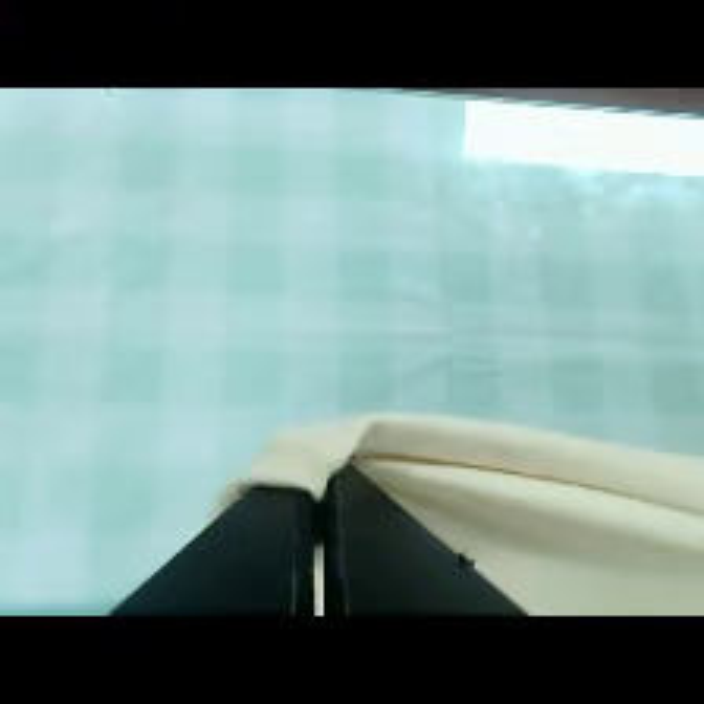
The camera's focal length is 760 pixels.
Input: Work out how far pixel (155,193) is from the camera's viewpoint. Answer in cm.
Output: Depth: 52.9 centimetres.
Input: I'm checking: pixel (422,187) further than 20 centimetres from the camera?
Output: Yes
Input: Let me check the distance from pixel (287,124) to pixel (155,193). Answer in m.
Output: Straight line: 0.112 metres.
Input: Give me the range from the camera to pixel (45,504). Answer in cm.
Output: Its depth is about 45.7 centimetres.
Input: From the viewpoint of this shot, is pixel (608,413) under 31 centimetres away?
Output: No
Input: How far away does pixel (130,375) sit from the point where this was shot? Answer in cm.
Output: That's 49.1 centimetres.
